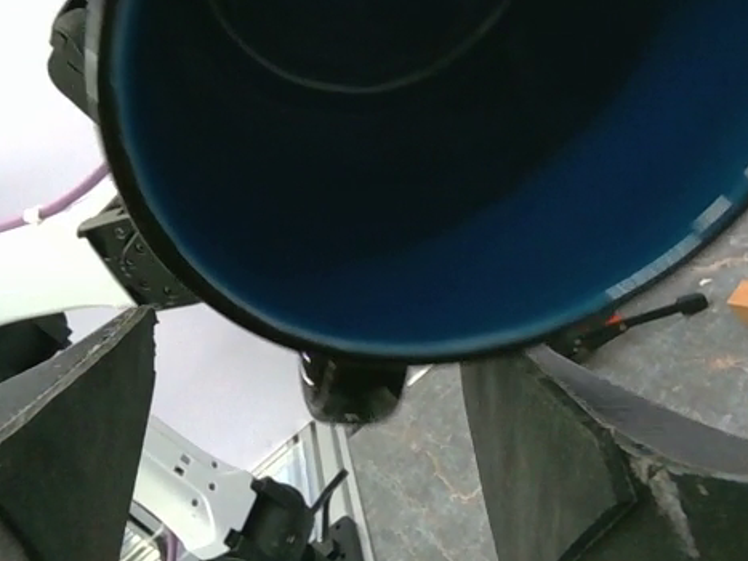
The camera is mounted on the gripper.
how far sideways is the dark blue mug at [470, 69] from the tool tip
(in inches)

1.4 to the right

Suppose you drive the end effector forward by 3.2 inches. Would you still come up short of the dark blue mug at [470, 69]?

nope

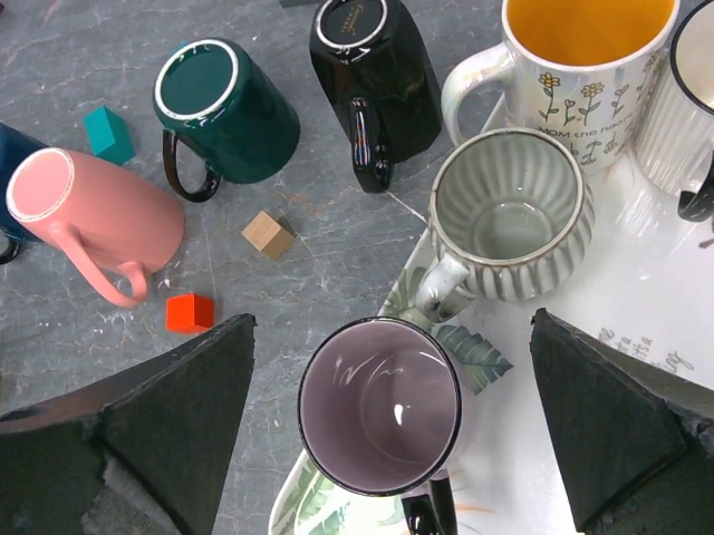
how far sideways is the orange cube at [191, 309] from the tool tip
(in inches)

6.1 to the left

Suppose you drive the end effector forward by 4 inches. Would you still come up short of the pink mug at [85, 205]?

yep

